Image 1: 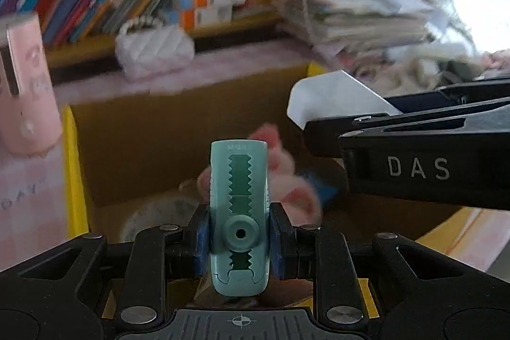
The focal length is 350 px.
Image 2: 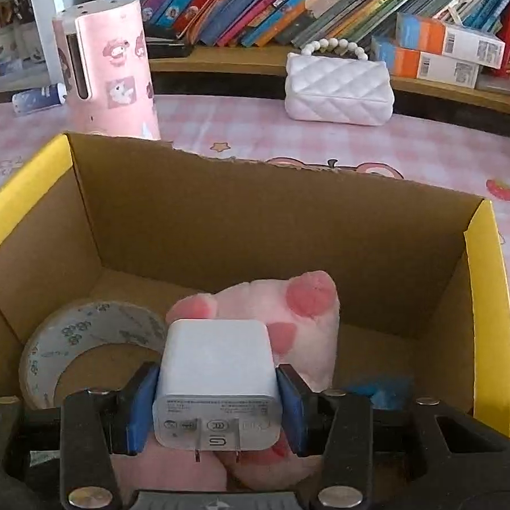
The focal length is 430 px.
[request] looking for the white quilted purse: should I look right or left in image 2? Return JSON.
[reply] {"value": "right"}
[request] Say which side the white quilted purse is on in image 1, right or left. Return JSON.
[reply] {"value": "left"}
